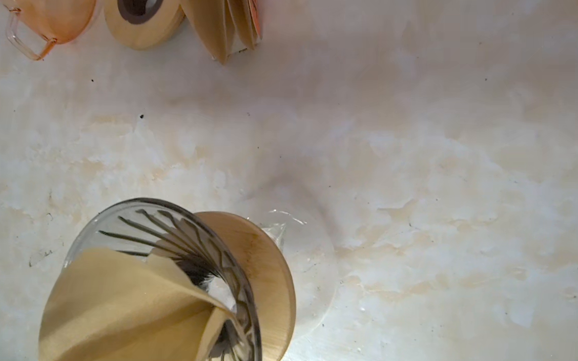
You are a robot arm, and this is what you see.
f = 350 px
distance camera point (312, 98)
About 312 millimeters from the camera.
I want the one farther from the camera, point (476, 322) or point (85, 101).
I'd go with point (85, 101).
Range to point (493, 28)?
Depth: 282 millimeters.
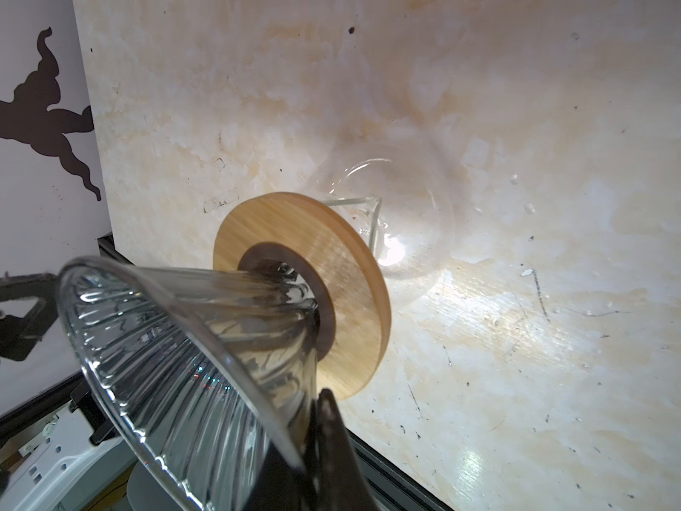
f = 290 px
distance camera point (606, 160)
About 164 millimeters from the camera.
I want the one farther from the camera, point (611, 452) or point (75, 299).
I'd go with point (611, 452).
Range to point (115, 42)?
Depth: 313 millimeters.
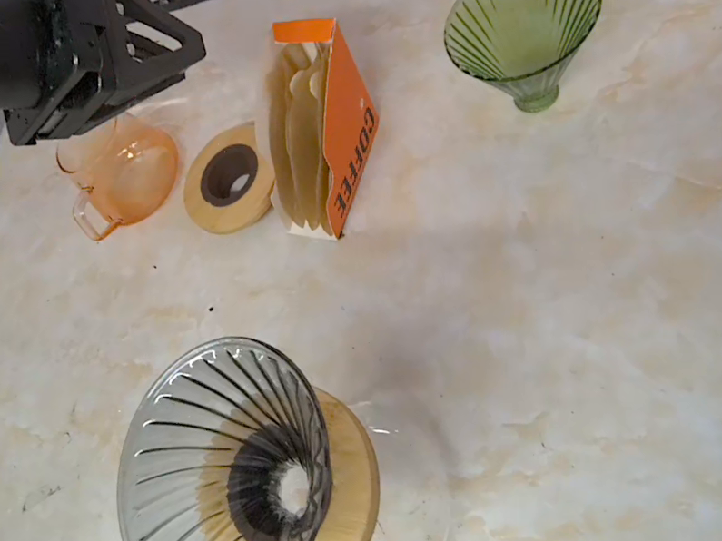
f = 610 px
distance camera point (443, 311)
About 443 millimeters from the camera.
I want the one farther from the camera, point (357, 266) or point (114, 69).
I'd go with point (357, 266).
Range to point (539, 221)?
Depth: 441 millimeters.
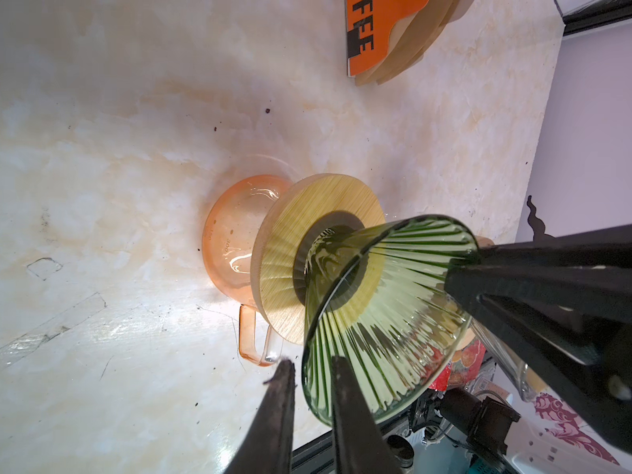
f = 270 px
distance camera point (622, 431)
About 100 millimeters from the camera.
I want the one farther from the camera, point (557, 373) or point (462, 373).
I'd go with point (462, 373).
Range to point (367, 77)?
Depth: 250 millimeters.
